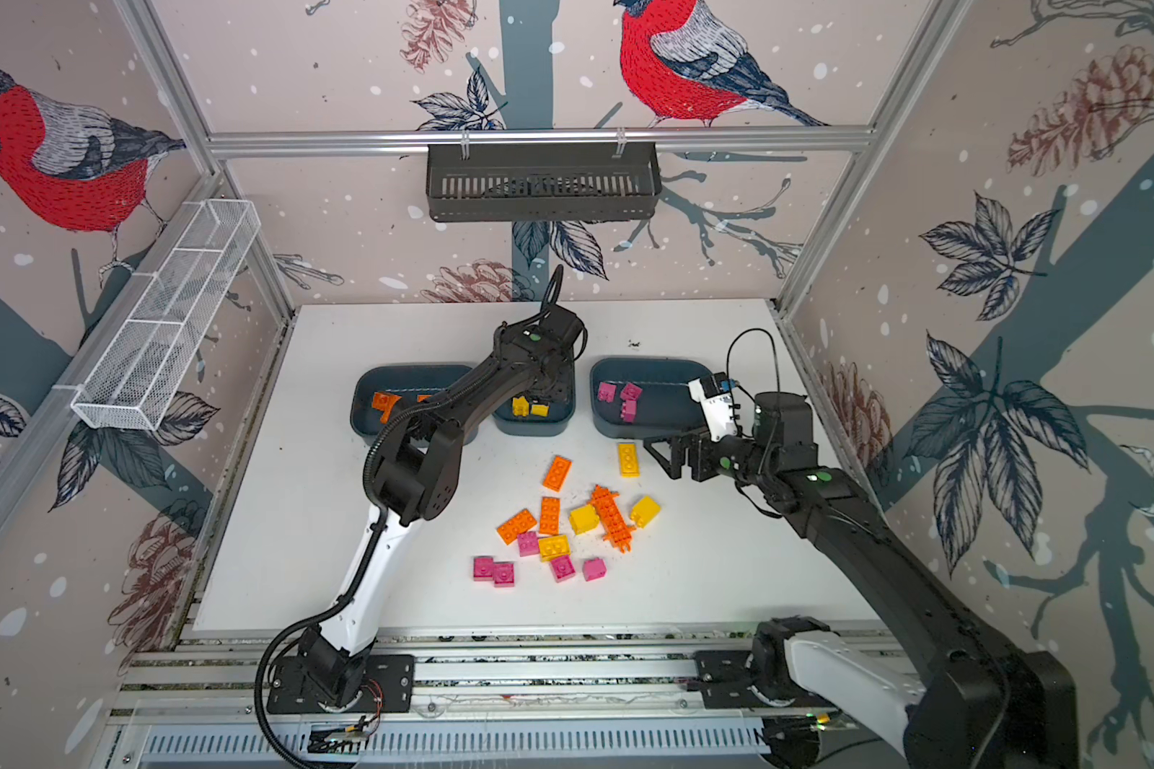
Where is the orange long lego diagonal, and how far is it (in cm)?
(523, 521), 89.9 cm
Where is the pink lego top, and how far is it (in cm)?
(631, 393), 106.1 cm
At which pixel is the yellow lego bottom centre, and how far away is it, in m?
(556, 547), 0.872 m
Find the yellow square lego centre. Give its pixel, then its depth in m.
(583, 520), 0.885 m
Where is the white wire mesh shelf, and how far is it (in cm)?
(143, 372), 72.9 cm
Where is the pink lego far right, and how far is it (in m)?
(594, 568), 0.844 m
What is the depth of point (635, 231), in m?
1.151
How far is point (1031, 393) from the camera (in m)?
0.668
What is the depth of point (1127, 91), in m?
0.559
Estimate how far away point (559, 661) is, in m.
0.776
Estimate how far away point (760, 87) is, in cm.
92.1
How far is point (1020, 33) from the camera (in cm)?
68.8
